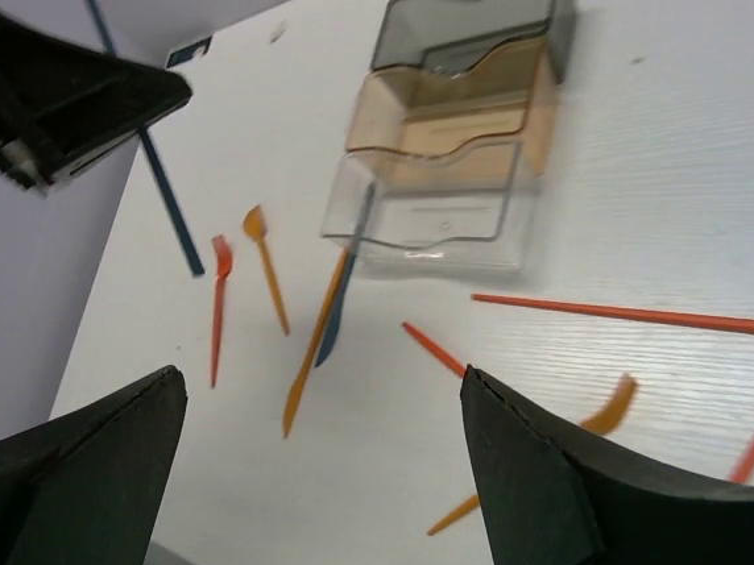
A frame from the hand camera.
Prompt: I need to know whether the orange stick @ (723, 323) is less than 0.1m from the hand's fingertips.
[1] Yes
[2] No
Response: [2]

